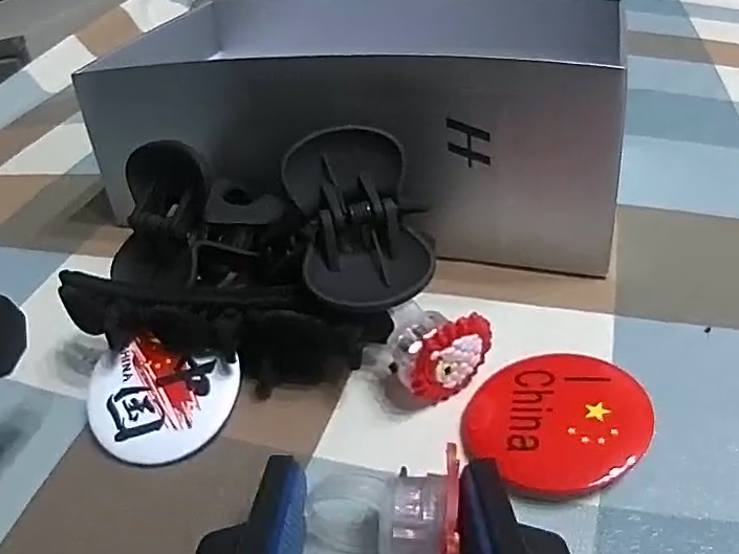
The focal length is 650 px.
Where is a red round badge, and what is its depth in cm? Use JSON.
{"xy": [563, 421], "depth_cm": 13.6}
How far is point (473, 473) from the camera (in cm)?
11.2
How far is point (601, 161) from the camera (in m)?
0.159
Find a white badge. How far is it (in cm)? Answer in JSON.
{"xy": [155, 406], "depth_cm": 14.9}
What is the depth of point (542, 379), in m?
0.147
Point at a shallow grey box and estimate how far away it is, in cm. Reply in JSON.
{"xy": [499, 90], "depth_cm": 15.6}
